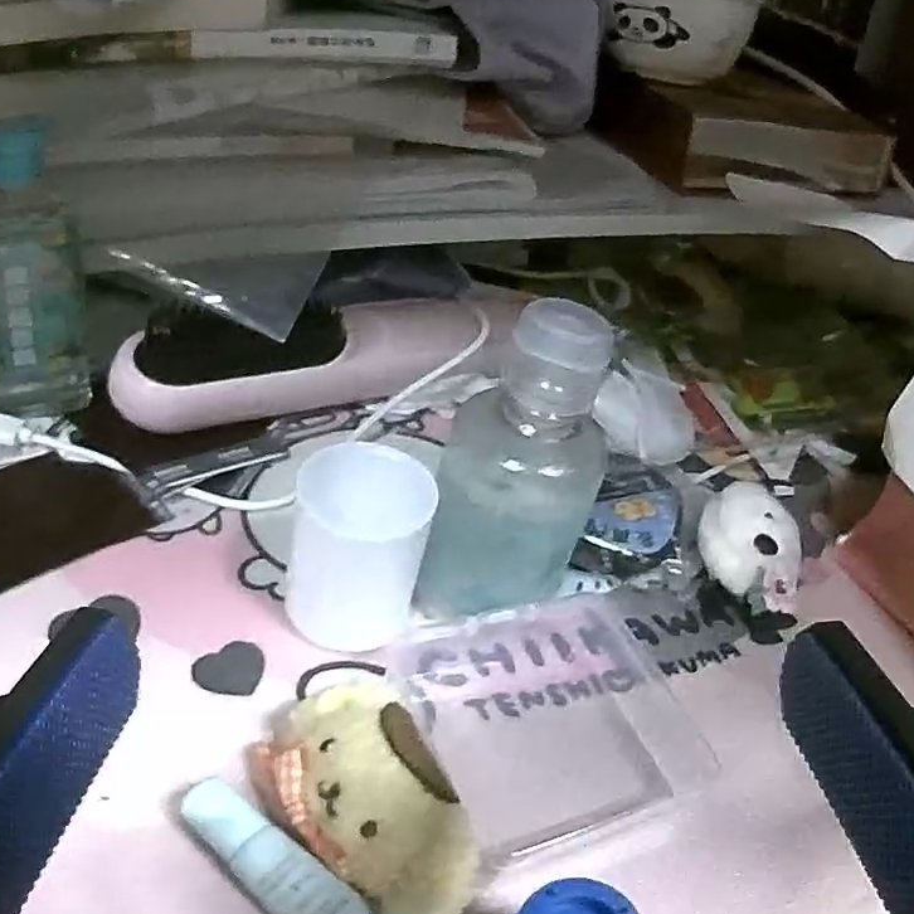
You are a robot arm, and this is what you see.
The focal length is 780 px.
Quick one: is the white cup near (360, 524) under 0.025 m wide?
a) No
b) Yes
a

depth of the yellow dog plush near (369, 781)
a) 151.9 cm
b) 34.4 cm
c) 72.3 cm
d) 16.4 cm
d

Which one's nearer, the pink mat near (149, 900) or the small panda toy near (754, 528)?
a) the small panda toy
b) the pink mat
b

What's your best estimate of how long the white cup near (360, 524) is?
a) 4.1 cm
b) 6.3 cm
b

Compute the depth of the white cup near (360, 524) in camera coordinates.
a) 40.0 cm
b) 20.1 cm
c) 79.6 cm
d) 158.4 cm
b

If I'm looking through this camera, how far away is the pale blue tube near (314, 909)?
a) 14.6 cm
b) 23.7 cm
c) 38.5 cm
a

